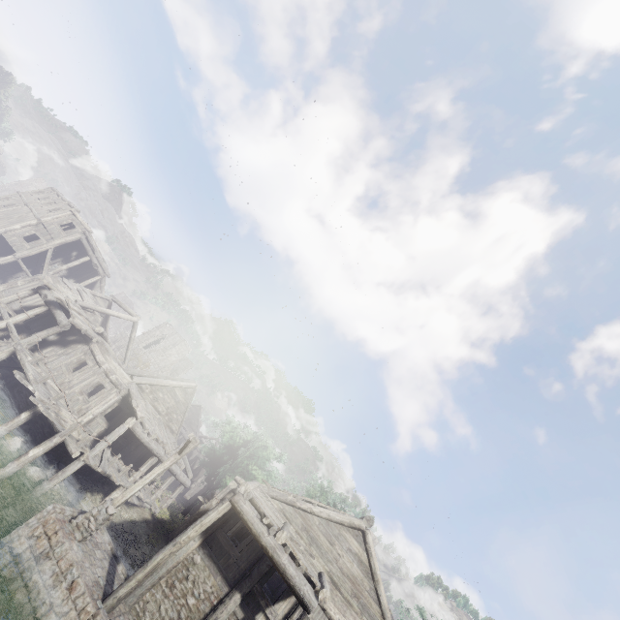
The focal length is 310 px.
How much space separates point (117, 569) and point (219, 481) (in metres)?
22.3

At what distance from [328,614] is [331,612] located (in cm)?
13

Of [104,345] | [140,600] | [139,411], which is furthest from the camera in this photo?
[104,345]

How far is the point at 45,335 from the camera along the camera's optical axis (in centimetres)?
1736

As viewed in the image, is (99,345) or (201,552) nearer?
(201,552)

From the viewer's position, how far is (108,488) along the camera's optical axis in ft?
64.0

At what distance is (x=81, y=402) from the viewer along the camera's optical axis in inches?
658

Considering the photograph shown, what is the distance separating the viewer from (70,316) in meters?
21.2

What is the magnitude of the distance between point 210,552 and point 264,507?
288 centimetres

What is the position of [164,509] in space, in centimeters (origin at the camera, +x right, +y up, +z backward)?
(-1060, -1447, -2253)

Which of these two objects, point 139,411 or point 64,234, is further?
point 64,234

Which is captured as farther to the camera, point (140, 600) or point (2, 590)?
point (140, 600)

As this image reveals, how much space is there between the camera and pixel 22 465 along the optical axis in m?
12.4

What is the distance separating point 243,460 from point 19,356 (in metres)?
24.8

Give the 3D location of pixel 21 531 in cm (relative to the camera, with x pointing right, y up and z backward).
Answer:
(-931, -715, -1002)

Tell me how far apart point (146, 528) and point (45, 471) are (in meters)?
8.24

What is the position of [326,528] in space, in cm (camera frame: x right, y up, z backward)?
(75, -965, -1369)

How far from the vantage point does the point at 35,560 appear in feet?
31.7

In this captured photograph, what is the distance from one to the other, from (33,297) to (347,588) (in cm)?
2669

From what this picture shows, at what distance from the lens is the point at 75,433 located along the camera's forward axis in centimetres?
1535

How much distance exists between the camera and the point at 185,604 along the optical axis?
11.6 metres

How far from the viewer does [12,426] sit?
13.6 m

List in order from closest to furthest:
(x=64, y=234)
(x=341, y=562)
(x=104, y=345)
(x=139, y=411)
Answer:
(x=341, y=562)
(x=139, y=411)
(x=104, y=345)
(x=64, y=234)
